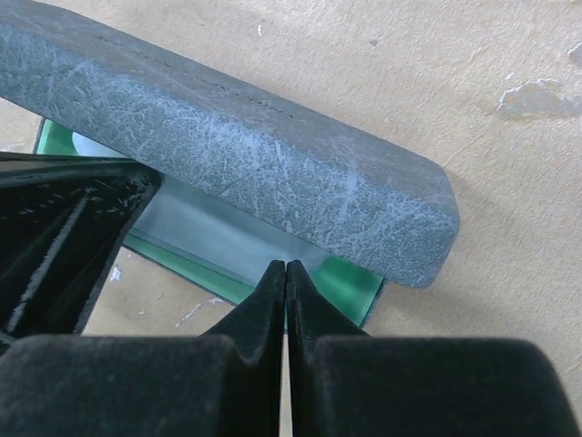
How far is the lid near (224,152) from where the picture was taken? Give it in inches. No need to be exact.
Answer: 3 in.
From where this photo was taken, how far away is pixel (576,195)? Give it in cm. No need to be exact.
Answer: 14 cm.
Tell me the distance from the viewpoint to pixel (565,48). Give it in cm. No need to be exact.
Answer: 14 cm.
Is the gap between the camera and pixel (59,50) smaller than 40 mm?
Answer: No.
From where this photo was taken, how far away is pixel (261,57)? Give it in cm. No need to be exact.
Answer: 16 cm.
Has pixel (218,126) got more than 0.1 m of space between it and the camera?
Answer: No.
